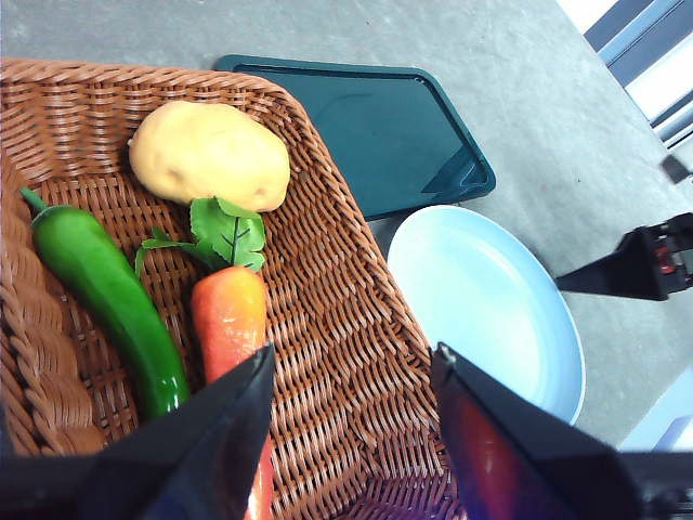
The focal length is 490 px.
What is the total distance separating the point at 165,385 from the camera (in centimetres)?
22.9

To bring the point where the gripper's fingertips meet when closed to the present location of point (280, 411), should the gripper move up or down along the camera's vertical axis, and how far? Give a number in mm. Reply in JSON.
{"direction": "down", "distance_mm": 54}

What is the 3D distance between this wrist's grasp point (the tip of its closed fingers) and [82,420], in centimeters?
15.0

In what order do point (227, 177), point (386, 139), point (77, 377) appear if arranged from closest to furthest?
point (77, 377)
point (227, 177)
point (386, 139)

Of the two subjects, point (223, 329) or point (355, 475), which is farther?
point (355, 475)

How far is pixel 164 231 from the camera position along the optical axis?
295 mm

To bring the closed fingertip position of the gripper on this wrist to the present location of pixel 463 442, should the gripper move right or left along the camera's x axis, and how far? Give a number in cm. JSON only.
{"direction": "right", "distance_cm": 1.9}

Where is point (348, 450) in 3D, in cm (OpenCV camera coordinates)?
(-0.4, 11.0, 28.7)

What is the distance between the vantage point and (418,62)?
574 mm

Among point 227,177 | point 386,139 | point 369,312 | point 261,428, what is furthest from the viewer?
point 386,139

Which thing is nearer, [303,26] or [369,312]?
[369,312]

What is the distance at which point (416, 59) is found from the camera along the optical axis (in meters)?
0.574

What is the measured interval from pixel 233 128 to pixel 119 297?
10.9 centimetres

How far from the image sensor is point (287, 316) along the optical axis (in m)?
0.308

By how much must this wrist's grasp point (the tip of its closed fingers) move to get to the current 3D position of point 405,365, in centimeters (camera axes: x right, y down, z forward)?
(2.9, 3.1, 16.2)

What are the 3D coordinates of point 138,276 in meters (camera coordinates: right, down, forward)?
(-0.112, 0.008, 0.254)

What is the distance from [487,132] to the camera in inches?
22.77

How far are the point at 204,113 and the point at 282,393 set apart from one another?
163mm

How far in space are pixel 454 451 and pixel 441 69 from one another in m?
0.583

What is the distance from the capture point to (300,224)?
0.325 metres

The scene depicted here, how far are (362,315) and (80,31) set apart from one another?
0.281m

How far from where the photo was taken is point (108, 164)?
294 millimetres

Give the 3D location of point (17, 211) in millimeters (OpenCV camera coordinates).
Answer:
(-159, -23, 233)

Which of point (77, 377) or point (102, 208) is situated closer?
point (77, 377)

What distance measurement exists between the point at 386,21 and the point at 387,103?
0.494ft

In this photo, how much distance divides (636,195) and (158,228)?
672 millimetres

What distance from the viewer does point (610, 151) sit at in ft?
2.429
